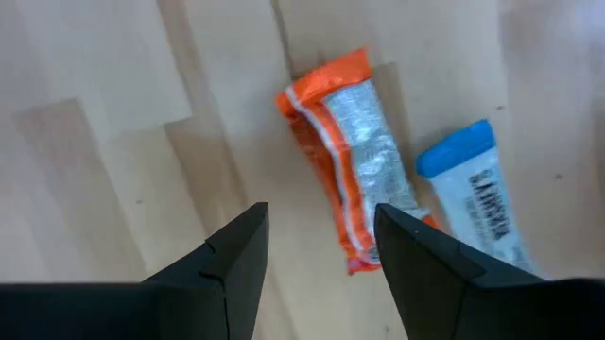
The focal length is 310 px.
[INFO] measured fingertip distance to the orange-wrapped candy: 2.6 cm
